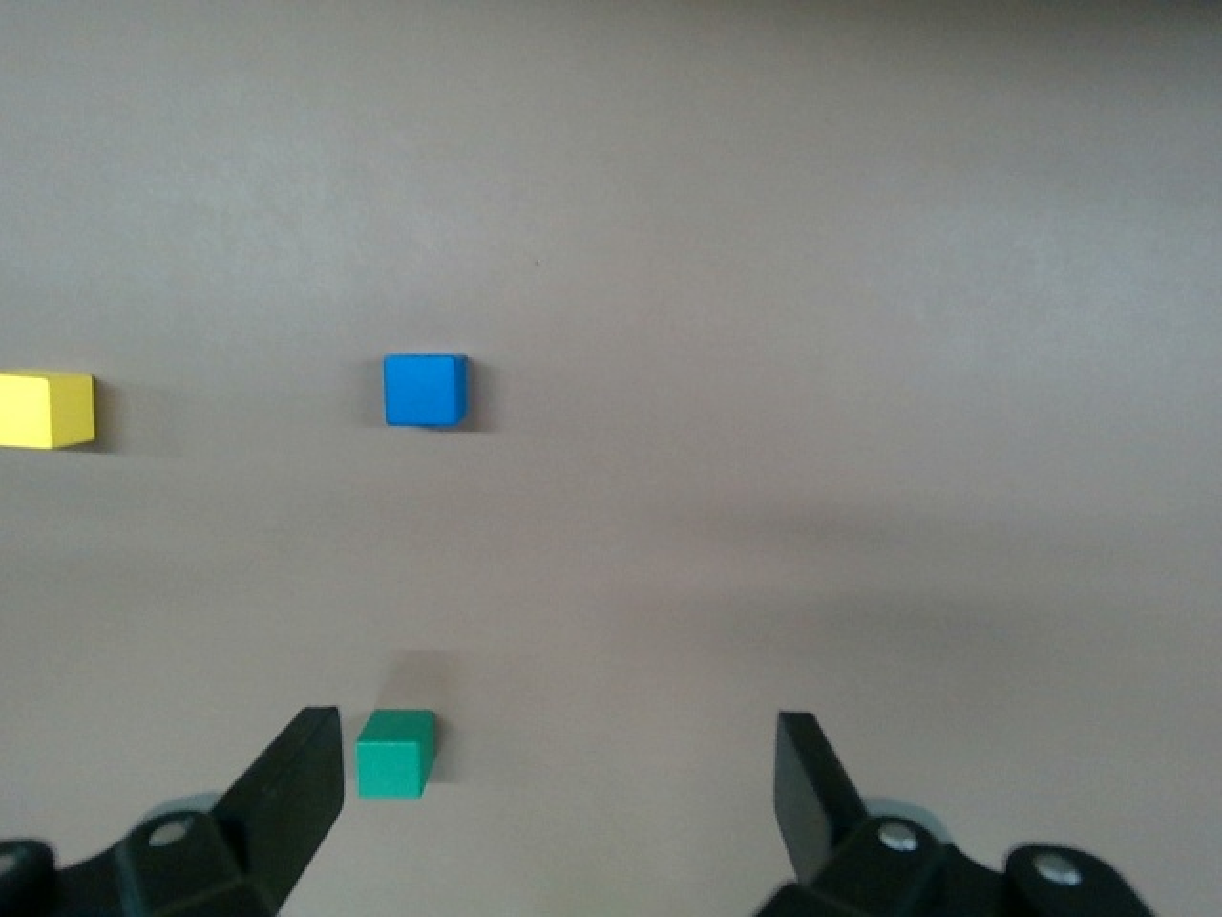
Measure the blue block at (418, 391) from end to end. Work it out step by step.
Real size: about 5.7 cm
Edges: (384, 391), (466, 391)
Apparent size = 466 - 384 = 82 px
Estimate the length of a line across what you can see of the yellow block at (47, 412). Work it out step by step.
Real size: about 5.2 cm
Edges: (47, 373), (47, 447)
Apparent size = 447 - 373 = 74 px
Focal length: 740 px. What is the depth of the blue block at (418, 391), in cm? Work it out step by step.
Distance from the camera = focal length * real size / apparent size = 740 * 5.7 / 82 = 51.4 cm
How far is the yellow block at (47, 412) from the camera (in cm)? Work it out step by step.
Distance from the camera = focal length * real size / apparent size = 740 * 5.2 / 74 = 52.0 cm
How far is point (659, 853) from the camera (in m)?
0.641
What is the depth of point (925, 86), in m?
0.540
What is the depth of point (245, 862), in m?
0.117
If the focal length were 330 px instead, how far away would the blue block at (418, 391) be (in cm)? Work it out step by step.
Distance from the camera = focal length * real size / apparent size = 330 * 5.7 / 82 = 22.9 cm
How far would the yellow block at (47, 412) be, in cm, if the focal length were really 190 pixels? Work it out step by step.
Distance from the camera = focal length * real size / apparent size = 190 * 5.2 / 74 = 13.4 cm
